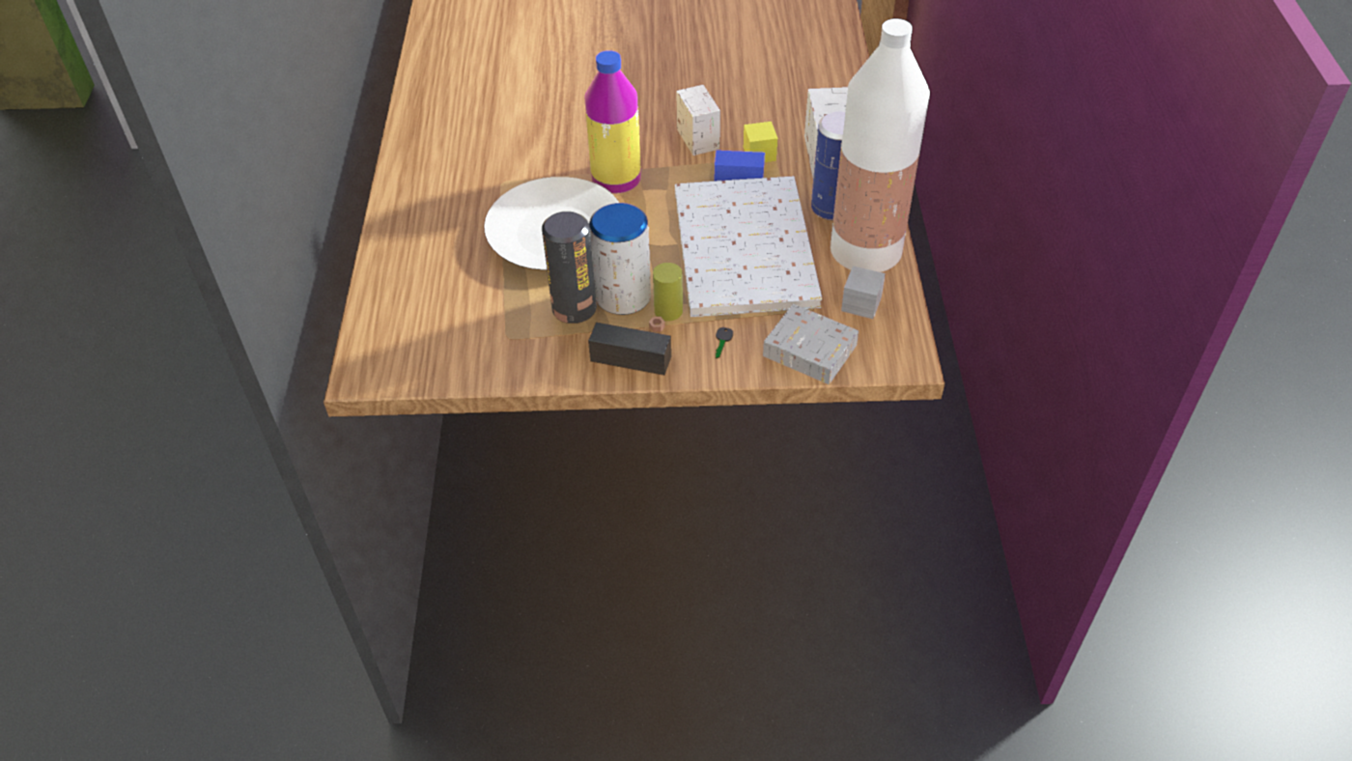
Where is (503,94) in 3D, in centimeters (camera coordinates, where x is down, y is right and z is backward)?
(-40.8, -24.5, -171.4)

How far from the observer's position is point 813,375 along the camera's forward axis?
1345 mm

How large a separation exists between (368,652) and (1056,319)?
1.122m

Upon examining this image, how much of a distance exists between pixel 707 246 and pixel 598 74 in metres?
0.247

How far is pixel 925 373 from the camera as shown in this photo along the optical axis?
4.435ft

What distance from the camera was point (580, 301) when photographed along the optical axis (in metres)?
1.381

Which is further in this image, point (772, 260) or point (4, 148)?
point (4, 148)

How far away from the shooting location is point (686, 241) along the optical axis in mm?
1479

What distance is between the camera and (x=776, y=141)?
1.579 m

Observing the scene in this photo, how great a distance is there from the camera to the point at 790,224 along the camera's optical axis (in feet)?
4.911

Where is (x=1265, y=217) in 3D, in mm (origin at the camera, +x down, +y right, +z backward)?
(-156, 567, -1157)

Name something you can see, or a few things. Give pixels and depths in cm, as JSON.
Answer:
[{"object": "box", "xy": [810, 344], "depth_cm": 134.9}]

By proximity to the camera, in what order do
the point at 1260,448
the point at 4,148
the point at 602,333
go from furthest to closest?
the point at 4,148 > the point at 1260,448 > the point at 602,333

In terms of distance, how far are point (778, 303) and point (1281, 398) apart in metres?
1.405

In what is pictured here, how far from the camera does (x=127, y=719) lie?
1.928m

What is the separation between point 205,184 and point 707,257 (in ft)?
1.893

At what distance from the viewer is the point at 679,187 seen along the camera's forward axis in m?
1.547

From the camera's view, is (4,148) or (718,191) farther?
(4,148)
